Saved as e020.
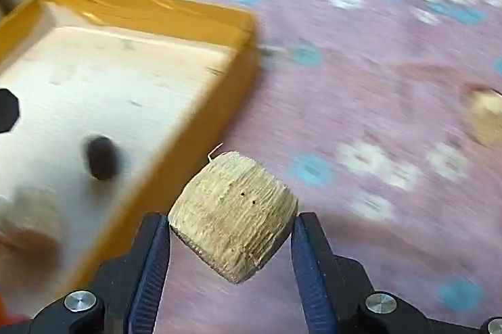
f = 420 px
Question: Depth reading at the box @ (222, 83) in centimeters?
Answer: 23.5 cm

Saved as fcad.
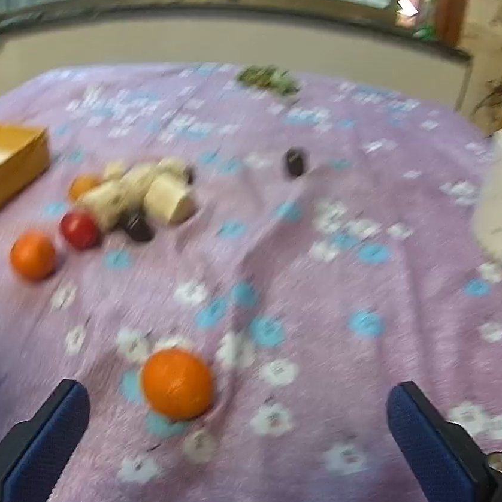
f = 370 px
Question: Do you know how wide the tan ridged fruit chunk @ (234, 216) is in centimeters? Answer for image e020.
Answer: 3.3 cm

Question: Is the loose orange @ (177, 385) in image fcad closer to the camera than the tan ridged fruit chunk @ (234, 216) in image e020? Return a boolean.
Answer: false

